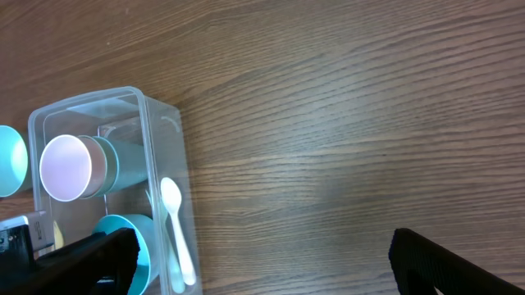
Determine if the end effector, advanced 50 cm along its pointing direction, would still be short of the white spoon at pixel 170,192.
No

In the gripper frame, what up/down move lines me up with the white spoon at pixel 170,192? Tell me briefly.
It's 14.5 cm down in the gripper's frame.

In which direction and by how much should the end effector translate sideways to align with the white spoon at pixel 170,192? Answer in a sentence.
Measured sideways from the fingers, the position of the white spoon at pixel 170,192 is 12.9 cm left.

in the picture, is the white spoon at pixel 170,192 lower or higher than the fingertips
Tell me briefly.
The white spoon at pixel 170,192 is higher in the picture.

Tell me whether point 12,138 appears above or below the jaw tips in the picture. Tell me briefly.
Point 12,138 appears above the jaw tips in the picture.

